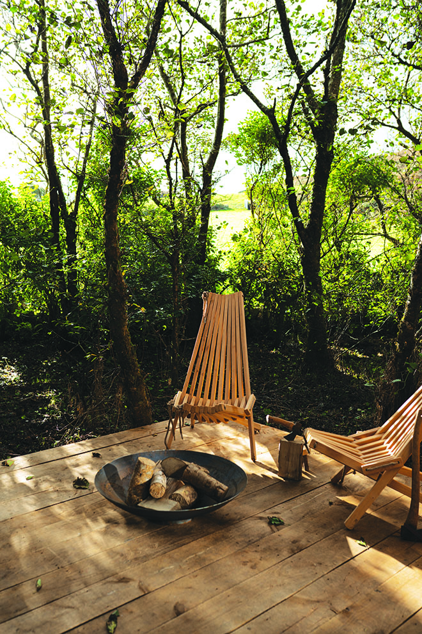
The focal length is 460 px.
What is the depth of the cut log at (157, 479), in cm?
211.5
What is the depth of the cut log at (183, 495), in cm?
210.7
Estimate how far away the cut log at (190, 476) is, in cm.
219.1
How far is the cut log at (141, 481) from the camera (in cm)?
210.9
